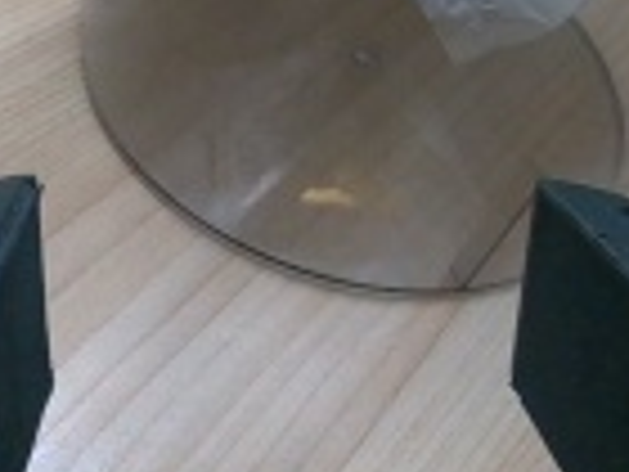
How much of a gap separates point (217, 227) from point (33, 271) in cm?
10.7

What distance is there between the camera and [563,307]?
0.104 metres

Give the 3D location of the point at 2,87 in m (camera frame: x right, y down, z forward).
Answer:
(-0.073, -0.034, 0.222)

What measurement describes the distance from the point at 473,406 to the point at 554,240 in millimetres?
100

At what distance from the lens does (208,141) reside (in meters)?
0.194

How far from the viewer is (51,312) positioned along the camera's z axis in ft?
0.619

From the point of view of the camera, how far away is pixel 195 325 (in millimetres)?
195

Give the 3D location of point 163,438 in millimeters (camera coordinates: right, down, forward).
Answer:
(-28, 38, 178)

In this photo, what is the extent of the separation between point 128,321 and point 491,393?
0.076 m

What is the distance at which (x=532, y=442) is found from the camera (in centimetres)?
19.8

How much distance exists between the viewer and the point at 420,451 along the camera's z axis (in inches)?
7.48

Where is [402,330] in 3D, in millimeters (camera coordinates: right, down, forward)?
(18, 20, 207)

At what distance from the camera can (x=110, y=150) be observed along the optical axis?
0.217 meters

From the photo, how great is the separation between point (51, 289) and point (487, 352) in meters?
0.091

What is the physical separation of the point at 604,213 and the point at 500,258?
0.110 meters

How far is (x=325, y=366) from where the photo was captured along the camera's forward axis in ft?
0.645

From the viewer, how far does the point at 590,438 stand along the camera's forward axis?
97mm
